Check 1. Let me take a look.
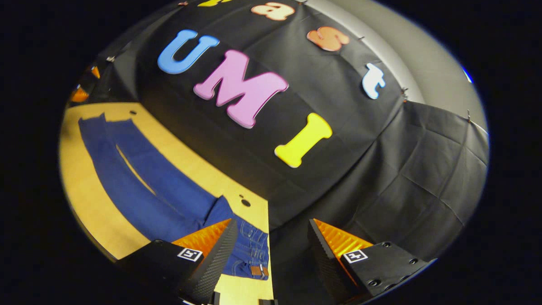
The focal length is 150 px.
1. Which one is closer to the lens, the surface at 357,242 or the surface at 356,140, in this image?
the surface at 357,242
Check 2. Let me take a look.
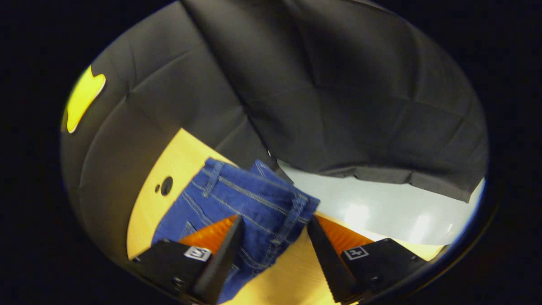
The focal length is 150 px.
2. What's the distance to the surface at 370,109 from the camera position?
~320 mm
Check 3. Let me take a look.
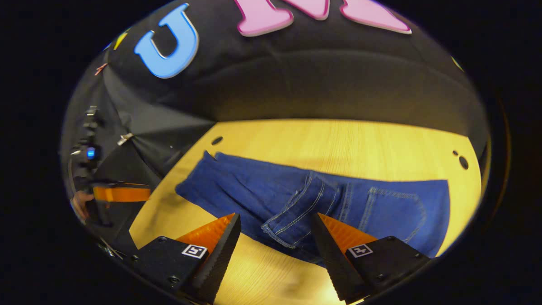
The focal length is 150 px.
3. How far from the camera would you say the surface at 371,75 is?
~200 mm
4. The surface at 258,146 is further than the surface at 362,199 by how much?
~212 mm
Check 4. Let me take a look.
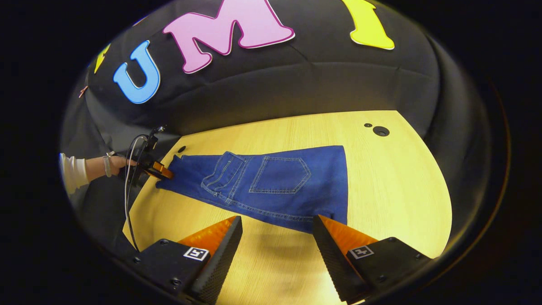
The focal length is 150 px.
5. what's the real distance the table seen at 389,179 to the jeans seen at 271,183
~285 mm
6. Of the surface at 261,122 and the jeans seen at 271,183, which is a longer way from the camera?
the surface at 261,122
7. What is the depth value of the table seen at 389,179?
~244 mm
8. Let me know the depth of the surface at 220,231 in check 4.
~103 mm
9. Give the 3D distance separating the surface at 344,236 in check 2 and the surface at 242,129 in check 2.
~505 mm
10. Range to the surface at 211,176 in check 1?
~635 mm
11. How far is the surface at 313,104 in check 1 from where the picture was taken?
~608 mm
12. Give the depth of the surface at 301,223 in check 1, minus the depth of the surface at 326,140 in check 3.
362 mm
